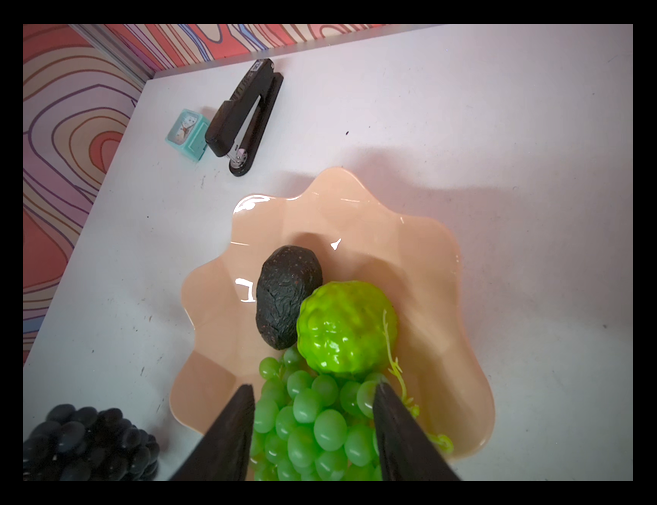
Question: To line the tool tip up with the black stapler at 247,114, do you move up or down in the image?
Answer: up

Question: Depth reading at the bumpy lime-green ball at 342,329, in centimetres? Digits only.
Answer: 16.4

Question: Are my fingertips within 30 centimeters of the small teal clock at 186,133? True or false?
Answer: false

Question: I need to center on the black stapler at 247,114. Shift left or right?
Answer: left

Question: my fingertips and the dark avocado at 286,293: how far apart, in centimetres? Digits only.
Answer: 11.6

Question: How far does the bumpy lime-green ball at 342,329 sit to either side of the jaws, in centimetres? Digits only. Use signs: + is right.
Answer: 1.9

